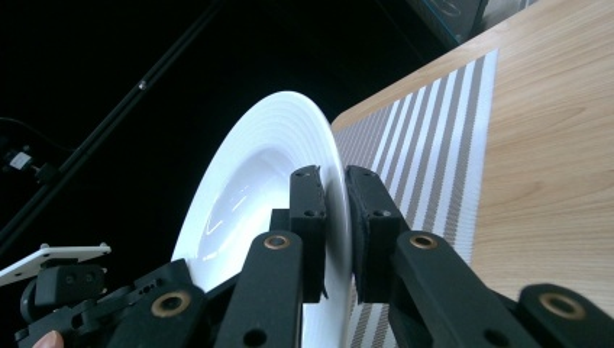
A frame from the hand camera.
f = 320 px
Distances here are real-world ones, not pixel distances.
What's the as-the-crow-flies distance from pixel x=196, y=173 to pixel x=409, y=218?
1000 mm

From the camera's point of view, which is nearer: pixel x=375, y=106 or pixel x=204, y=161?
Pixel x=375, y=106

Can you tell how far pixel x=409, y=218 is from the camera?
297 mm

